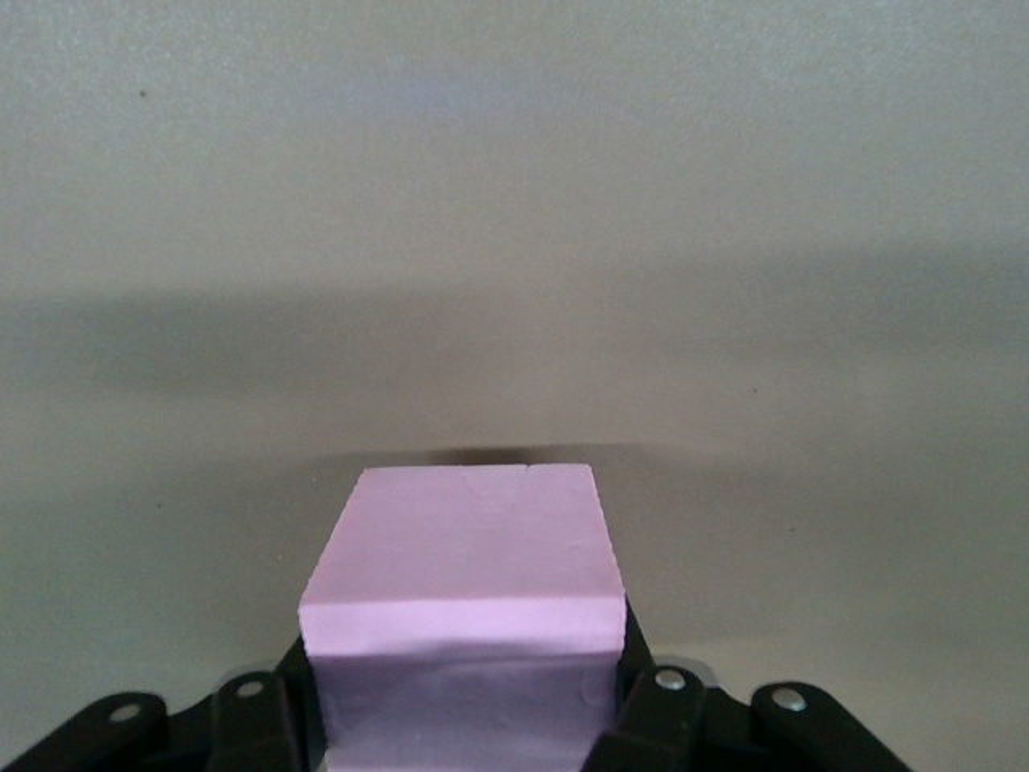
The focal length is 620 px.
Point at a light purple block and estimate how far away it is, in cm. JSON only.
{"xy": [462, 607], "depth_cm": 11.7}
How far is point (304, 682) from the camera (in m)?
0.12
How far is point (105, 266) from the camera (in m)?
0.18
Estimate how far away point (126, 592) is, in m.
0.22
